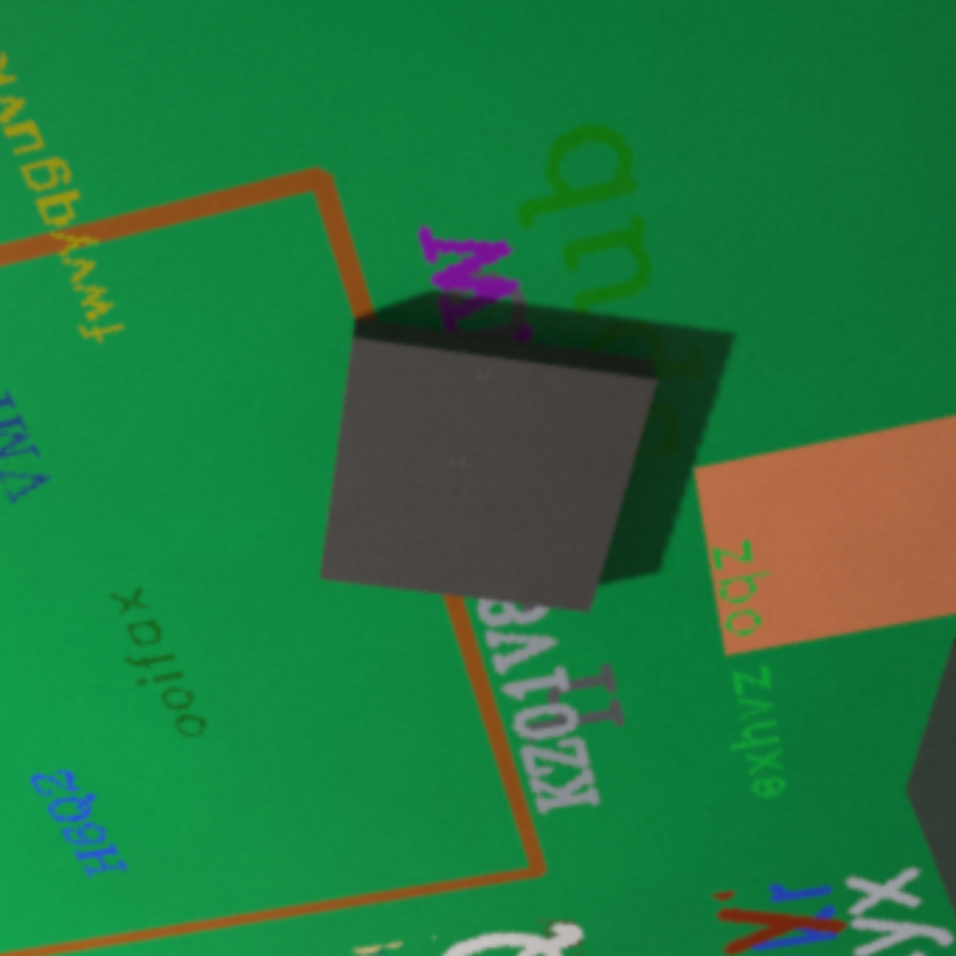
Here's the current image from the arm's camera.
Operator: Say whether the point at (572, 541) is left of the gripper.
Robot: no
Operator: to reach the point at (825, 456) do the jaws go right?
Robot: yes
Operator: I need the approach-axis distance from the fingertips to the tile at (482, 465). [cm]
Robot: roughly 9.5 cm
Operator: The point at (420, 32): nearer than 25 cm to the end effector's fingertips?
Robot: yes
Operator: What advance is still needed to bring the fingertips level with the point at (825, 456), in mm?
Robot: roughly 101 mm
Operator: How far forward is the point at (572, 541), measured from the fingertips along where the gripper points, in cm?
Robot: roughly 9.5 cm
